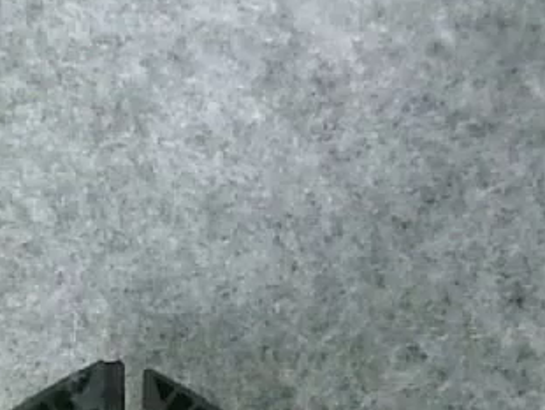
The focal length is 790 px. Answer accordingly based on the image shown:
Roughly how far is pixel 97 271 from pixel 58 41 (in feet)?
0.142

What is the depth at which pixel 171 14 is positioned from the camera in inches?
5.81

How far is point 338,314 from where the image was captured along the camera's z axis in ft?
0.461

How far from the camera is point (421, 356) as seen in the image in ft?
0.461

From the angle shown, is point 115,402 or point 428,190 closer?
point 115,402

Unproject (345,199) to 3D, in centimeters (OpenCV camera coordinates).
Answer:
(1.3, -0.1, 14.4)

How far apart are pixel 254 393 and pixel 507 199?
0.056 metres

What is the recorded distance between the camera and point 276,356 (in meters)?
0.139

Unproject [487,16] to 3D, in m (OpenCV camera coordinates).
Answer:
(0.039, -0.034, 0.152)

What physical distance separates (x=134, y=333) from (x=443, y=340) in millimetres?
54

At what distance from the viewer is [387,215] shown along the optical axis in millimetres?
144

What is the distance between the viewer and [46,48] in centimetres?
14.5

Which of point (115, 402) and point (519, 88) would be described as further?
point (519, 88)

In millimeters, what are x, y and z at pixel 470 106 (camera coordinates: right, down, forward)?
(35, -17, 149)

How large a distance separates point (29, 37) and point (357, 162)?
0.064 m

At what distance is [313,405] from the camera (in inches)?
5.42

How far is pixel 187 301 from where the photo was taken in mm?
139

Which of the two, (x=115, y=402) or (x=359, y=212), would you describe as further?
(x=359, y=212)

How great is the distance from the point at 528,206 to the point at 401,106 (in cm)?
2.8

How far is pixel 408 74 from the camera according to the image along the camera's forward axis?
0.489 ft
